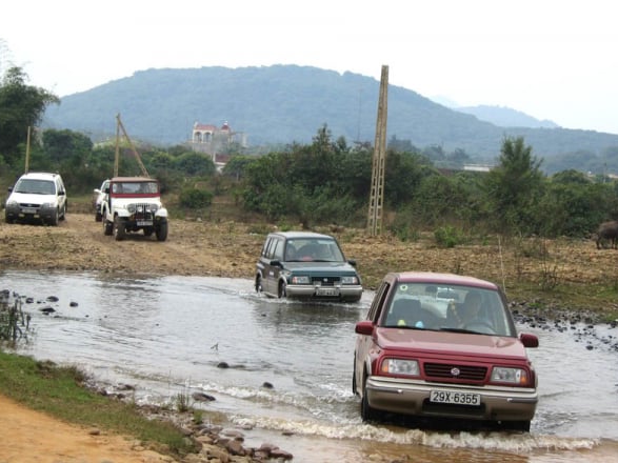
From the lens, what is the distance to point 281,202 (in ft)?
171

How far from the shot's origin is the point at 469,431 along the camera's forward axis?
31.7ft

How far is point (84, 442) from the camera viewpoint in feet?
25.2

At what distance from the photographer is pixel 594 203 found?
4667 centimetres

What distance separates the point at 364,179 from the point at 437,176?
4.43 m

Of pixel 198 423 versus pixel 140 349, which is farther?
pixel 140 349

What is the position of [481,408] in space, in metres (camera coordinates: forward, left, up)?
(9.10, -1.56, -1.61)

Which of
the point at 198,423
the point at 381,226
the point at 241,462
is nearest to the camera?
the point at 241,462

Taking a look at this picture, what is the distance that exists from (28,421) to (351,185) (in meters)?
50.1

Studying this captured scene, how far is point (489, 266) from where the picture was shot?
27835mm

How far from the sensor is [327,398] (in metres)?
11.7

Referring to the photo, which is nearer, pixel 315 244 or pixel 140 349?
pixel 140 349

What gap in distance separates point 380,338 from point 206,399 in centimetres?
249

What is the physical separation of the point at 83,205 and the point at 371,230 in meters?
23.5

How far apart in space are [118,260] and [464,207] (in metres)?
25.0

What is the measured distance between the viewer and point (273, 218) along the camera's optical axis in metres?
52.3

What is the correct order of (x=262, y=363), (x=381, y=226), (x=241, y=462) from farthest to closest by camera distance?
(x=381, y=226)
(x=262, y=363)
(x=241, y=462)

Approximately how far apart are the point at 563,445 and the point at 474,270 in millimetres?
17453

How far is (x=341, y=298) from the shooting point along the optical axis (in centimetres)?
1987

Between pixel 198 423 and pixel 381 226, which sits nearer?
pixel 198 423

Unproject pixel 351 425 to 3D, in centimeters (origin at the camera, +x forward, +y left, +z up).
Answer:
(999, -42, -193)

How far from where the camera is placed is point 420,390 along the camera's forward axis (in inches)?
358

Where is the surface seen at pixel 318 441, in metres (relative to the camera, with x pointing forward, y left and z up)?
(9.50, -0.09, -1.98)
